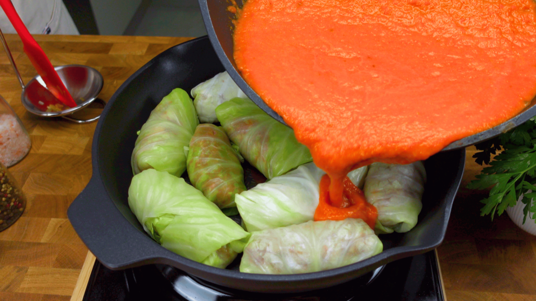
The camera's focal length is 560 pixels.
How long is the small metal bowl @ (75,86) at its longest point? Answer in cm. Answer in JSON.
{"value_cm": 9.2}
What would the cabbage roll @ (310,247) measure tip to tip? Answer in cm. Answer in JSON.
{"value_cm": 10.1}
